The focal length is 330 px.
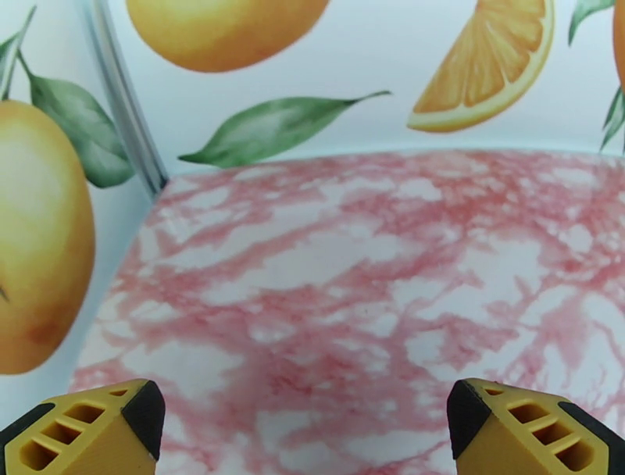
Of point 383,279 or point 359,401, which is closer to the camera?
point 359,401

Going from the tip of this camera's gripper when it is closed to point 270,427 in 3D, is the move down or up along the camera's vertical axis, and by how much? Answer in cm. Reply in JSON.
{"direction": "down", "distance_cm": 7.1}

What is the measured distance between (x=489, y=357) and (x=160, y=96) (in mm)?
478

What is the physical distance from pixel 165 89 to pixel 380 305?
38.4cm

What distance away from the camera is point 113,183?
15.69 inches

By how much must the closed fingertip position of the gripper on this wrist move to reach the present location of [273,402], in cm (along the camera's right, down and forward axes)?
(-2.3, 5.8, 11.1)

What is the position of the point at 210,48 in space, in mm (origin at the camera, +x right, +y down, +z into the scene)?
(-119, -243, 347)

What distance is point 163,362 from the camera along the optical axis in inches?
9.22

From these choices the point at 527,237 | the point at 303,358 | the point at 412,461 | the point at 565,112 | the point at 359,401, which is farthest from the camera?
the point at 565,112

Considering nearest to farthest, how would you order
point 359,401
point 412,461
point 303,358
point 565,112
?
1. point 412,461
2. point 359,401
3. point 303,358
4. point 565,112

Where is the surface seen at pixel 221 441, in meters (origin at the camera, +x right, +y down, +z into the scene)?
(-0.055, 0.131, 0.184)

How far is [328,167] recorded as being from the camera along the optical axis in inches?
15.38

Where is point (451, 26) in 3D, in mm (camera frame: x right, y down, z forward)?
(177, -261, 301)

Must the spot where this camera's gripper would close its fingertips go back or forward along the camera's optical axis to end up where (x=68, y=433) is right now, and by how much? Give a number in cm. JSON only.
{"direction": "back", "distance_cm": 3.4}

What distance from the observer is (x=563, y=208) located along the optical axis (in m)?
0.28

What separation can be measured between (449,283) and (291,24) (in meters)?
0.33

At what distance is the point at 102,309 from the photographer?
28.5 centimetres

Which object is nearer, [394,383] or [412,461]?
[412,461]

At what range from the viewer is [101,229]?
14.71 inches

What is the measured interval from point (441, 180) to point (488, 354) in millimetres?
206

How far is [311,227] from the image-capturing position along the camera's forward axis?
0.32 m

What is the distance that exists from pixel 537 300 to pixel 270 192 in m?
0.30

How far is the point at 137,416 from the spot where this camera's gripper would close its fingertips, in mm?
52

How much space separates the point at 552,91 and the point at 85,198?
2.130ft

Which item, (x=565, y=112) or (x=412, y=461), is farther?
(x=565, y=112)

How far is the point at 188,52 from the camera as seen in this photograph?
0.35m

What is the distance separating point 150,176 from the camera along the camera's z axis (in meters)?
0.46
